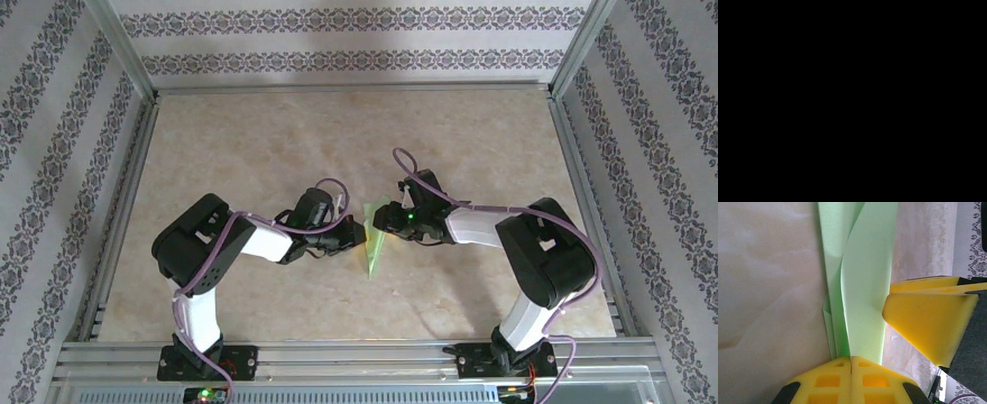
which direction should the robot hand go, and how much, to face the paper at (x=865, y=286) straight on
Measure in cm. Use a full sentence.

For a straight-on approach to the paper at (x=865, y=286), shift the end effector 0.8cm to the right and 3.9cm up.

How far does the paper at (x=865, y=286) lie from the point of view of this shot (cm)? Tell me briefly.

The camera is separated from the paper at (x=865, y=286) by 9.6cm.

